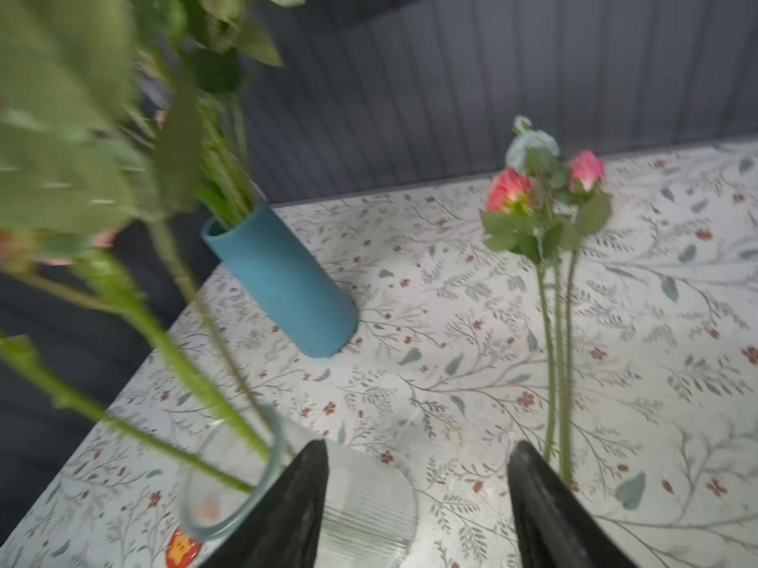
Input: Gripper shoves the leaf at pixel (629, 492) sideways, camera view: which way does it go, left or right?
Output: right
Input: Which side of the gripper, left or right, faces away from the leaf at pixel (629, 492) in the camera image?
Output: left
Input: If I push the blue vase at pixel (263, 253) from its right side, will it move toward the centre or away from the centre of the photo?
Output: away from the centre
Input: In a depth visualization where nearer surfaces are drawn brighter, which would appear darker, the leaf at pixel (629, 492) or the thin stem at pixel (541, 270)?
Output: the thin stem
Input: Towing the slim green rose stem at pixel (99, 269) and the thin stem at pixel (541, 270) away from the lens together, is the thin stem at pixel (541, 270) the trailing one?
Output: no
